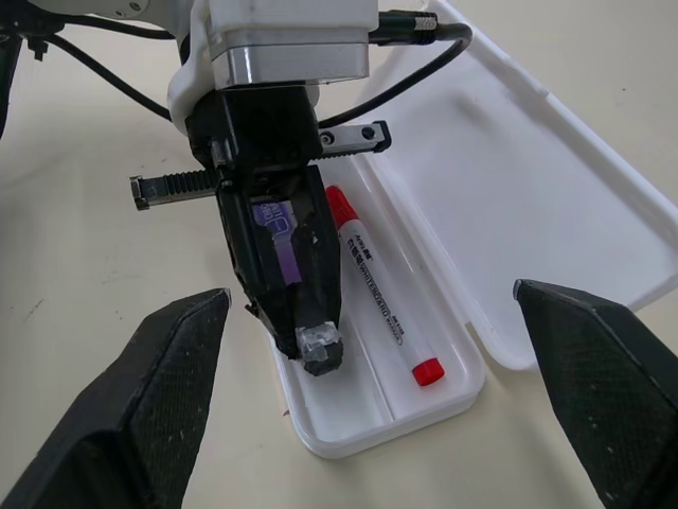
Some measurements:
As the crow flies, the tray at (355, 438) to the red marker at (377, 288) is 7 cm.
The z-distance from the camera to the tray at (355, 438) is 18 cm.
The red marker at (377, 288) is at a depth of 22 cm.
